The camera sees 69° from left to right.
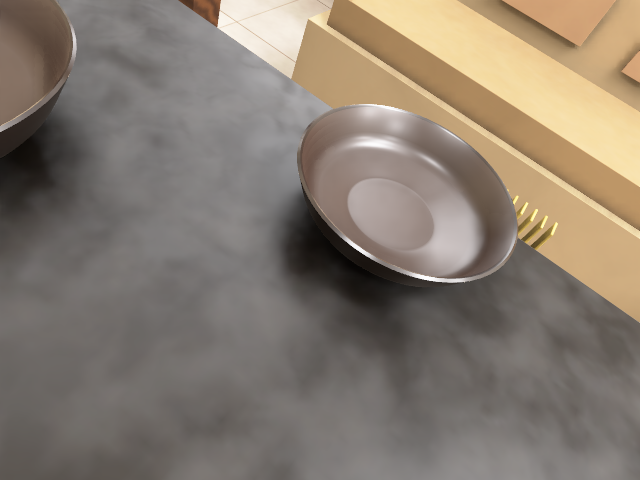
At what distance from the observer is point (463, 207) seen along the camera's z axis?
33.2 cm

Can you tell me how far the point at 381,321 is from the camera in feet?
0.88

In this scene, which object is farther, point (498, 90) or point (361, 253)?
point (498, 90)

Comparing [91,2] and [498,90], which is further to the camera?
[498,90]

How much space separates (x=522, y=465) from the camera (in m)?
0.24

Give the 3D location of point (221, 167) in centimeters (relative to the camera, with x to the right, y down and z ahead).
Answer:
(-6.5, -4.8, 30.5)

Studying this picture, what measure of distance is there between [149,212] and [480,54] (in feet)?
4.45

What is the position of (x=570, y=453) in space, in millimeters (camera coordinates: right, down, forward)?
(137, 116, 253)

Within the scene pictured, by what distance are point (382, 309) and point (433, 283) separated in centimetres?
3.7

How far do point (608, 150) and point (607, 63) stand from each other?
0.46 meters

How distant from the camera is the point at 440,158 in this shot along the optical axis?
1.136ft

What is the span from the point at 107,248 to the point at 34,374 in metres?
0.07

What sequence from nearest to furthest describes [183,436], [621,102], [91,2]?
[183,436]
[91,2]
[621,102]

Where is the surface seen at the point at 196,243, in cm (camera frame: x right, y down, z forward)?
(-7.0, 0.2, 26.4)

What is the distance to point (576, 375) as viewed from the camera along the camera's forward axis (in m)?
0.29

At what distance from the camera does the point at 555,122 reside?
125.2 cm

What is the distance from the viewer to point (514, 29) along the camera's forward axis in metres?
1.61

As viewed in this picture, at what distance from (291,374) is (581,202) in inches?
49.45

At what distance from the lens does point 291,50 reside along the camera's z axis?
2126 mm

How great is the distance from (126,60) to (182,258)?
18.0cm

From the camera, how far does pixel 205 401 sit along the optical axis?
0.700ft

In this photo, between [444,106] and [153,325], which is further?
[444,106]

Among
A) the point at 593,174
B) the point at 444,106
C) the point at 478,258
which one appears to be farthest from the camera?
the point at 444,106
